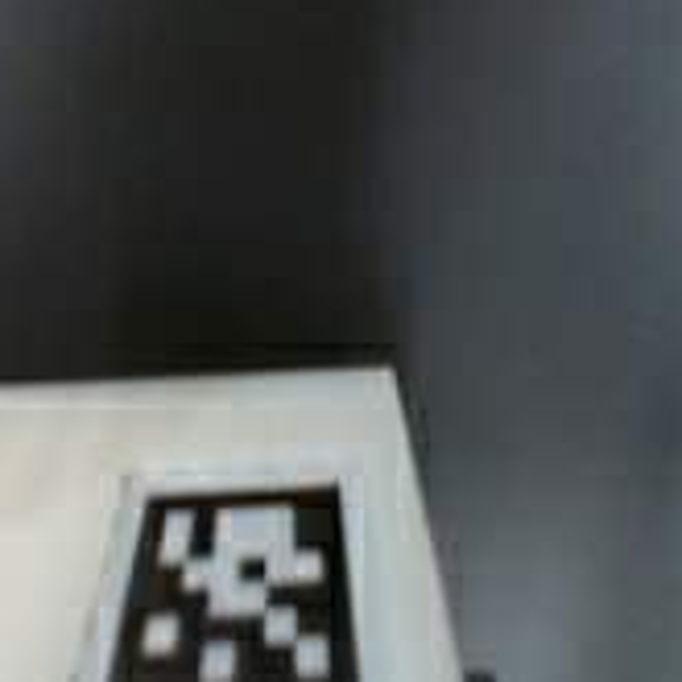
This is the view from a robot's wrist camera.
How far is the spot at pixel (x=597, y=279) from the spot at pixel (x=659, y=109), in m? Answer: Approximately 0.014 m
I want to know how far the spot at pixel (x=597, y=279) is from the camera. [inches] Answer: Approximately 3.7 in
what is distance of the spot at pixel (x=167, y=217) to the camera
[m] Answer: Approximately 0.088 m
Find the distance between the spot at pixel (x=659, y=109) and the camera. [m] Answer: Approximately 0.089 m
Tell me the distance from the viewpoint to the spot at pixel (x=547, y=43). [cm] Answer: Approximately 8.6 cm
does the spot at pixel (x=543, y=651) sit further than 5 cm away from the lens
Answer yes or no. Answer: Yes
